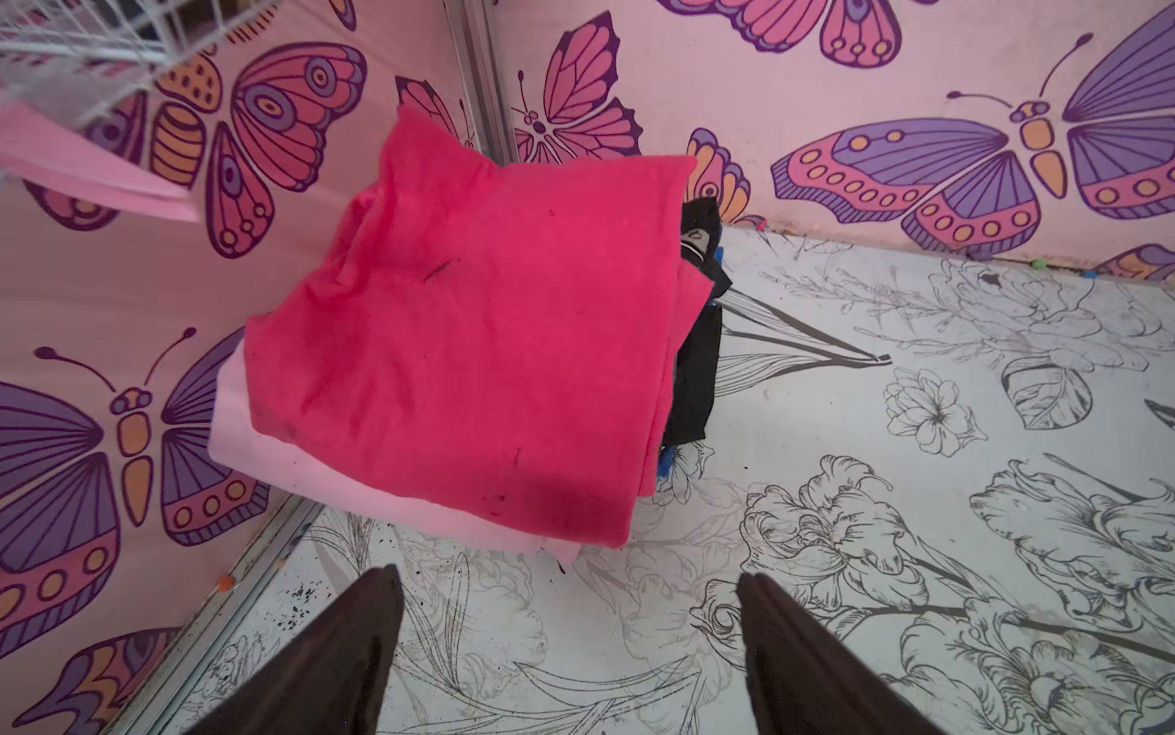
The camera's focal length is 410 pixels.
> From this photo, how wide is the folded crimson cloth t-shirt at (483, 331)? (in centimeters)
~19.6 centimeters
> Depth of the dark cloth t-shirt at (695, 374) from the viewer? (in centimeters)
~27.7 centimeters
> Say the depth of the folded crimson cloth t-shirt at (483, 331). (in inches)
~8.8 inches
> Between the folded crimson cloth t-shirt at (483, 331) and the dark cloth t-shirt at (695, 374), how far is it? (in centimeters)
~14.3 centimeters
